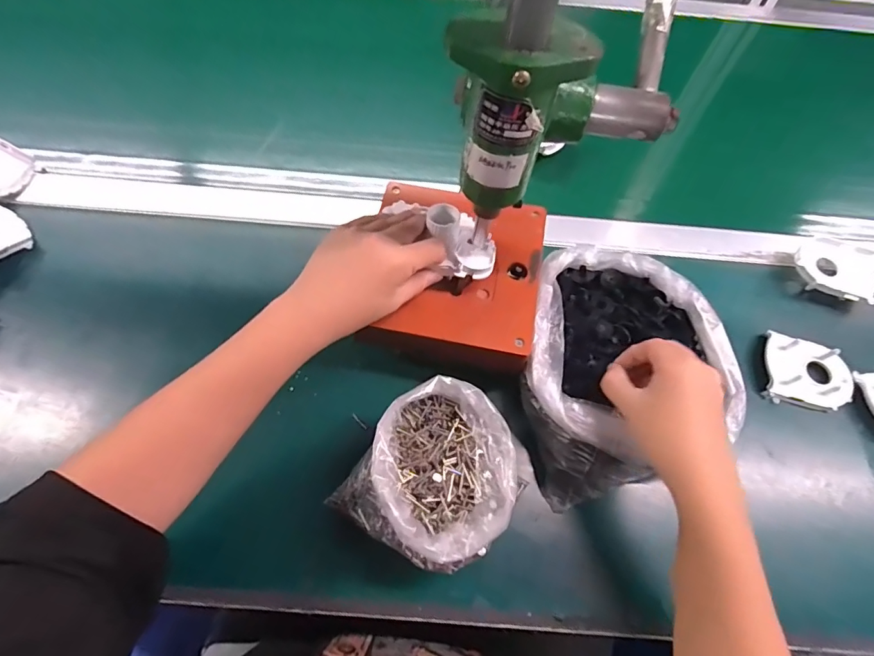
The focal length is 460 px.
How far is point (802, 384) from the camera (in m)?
0.422
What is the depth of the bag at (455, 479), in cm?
34.5
